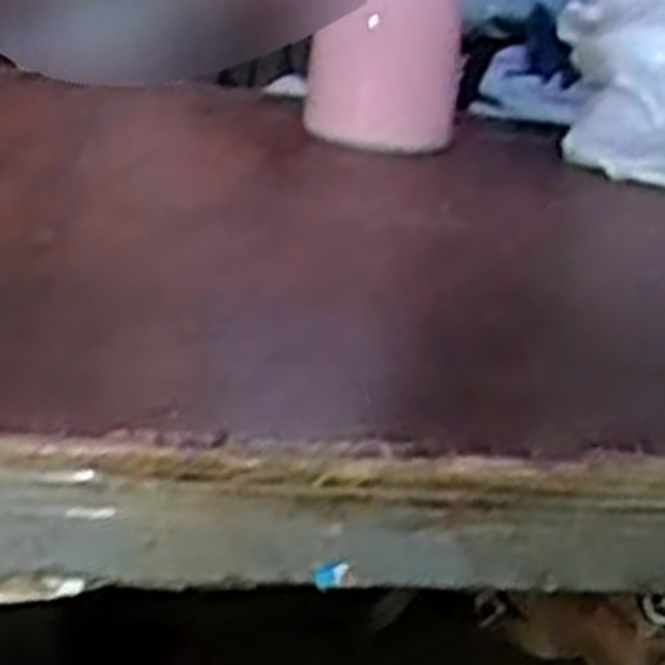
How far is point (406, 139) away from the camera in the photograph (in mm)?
1306

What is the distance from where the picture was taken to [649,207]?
4.016 feet

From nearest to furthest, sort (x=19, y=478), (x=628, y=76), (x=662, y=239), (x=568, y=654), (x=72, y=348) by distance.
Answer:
(x=19, y=478) → (x=72, y=348) → (x=662, y=239) → (x=628, y=76) → (x=568, y=654)

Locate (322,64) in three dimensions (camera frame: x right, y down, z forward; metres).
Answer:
(-0.008, -0.250, 1.327)

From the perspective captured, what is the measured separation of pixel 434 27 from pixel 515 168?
14.7 centimetres

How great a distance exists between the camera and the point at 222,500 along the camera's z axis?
584 mm

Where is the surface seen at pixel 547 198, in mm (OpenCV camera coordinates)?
(190, -118, 1220)

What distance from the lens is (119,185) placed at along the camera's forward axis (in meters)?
1.070

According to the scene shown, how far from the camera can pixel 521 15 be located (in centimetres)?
173.6

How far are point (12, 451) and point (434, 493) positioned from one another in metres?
0.178

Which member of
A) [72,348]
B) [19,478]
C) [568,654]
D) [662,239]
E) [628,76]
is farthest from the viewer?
[568,654]

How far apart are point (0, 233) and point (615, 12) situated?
659 mm

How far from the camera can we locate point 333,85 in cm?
132.3

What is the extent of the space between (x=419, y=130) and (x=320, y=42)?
125 mm

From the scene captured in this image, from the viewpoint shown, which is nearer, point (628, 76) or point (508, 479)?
point (508, 479)

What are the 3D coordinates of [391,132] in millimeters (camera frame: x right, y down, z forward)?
(56, -186, 1308)

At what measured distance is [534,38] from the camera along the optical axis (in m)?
1.735

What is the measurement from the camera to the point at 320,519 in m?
0.593

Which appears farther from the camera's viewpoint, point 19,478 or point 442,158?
point 442,158

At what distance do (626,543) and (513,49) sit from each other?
122.8 centimetres

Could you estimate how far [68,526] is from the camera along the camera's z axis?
59.1cm

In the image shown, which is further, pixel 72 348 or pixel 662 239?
pixel 662 239
